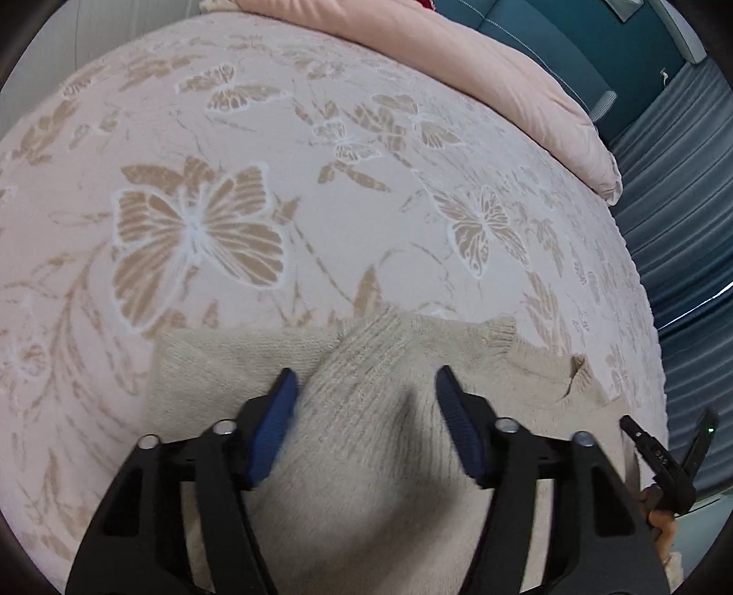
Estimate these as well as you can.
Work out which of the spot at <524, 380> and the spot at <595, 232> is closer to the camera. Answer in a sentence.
Of the spot at <524, 380> and the spot at <595, 232>, the lower depth value goes to the spot at <524, 380>.
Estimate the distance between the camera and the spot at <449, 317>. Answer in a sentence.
Measured from the camera, the spot at <449, 317> is 0.201 m away.
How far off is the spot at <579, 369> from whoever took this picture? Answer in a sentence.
The estimated depth of the spot at <579, 369> from the camera is 0.232 m.
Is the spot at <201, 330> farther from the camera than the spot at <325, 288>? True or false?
false
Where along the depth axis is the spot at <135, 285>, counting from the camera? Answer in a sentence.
The spot at <135, 285> has a depth from the camera of 0.116 m.
